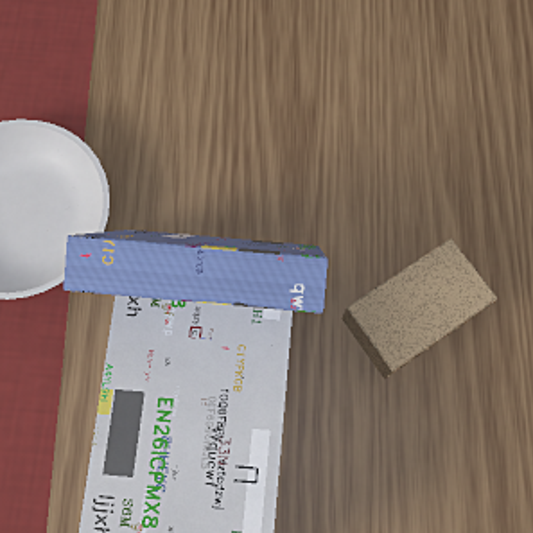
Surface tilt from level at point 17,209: 0 deg
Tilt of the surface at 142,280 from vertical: 70 deg
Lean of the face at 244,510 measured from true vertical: 90 deg
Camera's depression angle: 74 deg
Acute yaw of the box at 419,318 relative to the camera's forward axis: 58 deg
